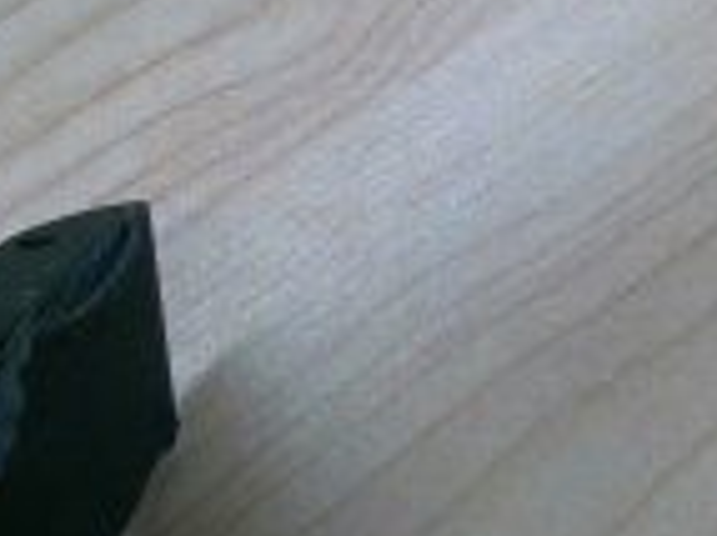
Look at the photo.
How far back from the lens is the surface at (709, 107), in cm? The depth is 11.2 centimeters.
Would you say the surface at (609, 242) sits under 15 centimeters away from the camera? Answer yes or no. Yes.
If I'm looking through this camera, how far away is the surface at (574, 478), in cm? Roughly 9.7 centimeters.
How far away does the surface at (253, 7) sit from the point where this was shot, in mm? Estimated at 125 millimeters.
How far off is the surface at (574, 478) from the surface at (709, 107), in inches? Close to 1.7 inches.
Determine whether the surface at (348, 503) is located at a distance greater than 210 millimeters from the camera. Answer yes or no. No.
